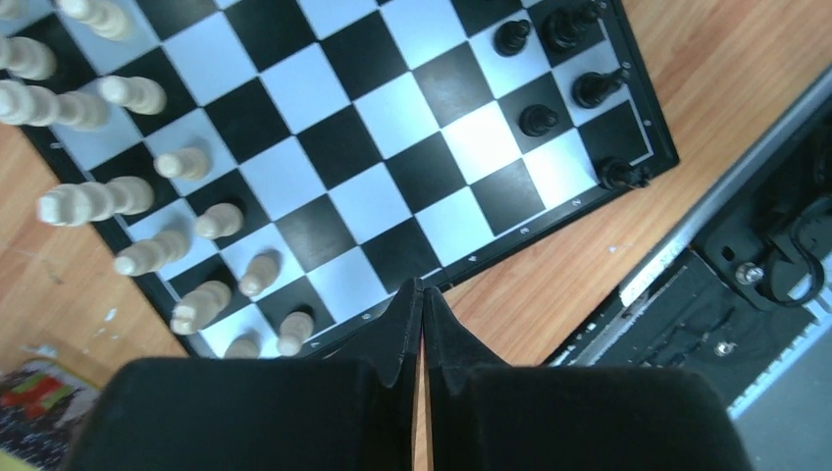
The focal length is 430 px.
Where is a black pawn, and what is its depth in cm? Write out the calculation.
Position in the image: (539, 118)
Edges: (524, 133), (548, 108)
Span in pixels = √((548 - 524)² + (133 - 108)²) = 35 px
True span ≈ 1.6 cm
Distance from the camera = focal length · true span / span in pixels = 430 · 1.6 / 35 = 19.7 cm
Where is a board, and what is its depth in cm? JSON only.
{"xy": [347, 102], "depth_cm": 20.5}
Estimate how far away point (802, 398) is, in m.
0.287
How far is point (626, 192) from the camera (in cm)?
23.1
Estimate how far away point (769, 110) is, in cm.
24.3
